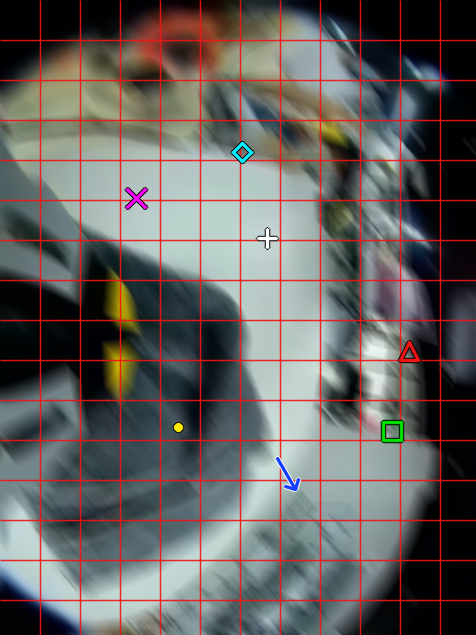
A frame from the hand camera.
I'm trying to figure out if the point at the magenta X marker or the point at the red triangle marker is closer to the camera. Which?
the point at the magenta X marker
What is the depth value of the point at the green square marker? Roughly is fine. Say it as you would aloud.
two hundred thirty-seven centimetres
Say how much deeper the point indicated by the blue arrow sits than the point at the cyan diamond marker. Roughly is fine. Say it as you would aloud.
one hundred thirty-eight centimetres
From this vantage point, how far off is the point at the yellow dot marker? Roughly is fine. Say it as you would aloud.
fifteen centimetres
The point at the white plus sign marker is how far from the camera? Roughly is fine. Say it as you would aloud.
twenty-five centimetres
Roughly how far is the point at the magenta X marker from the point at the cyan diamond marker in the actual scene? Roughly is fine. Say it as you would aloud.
sixty-three centimetres
